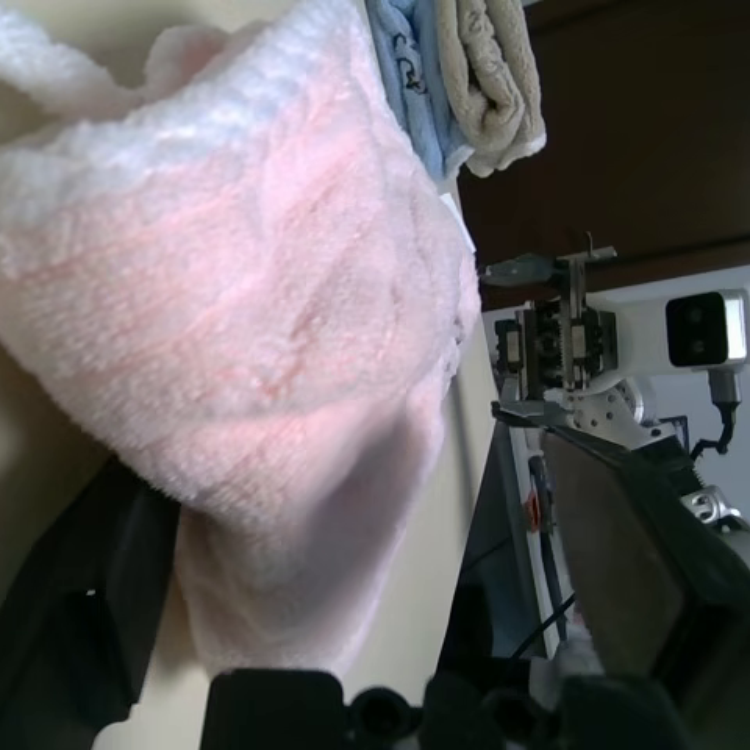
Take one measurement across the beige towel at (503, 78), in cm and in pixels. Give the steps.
Physical size ≈ 6.3 cm
Edge pixels: (447, 91), (537, 71)
Apparent size = √((537 − 447)² + (91 − 71)²) = 92 px
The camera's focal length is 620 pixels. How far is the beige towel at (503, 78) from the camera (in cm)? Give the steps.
Depth = focal length × physical size / apparent size = 620 × 6.3 / 92 = 42.5 cm
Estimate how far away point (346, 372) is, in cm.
9.8
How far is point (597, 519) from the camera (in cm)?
9.6
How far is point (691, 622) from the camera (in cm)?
7.1
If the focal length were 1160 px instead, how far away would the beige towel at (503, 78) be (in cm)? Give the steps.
Depth = focal length × physical size / apparent size = 1160 × 6.3 / 92 = 79.4 cm
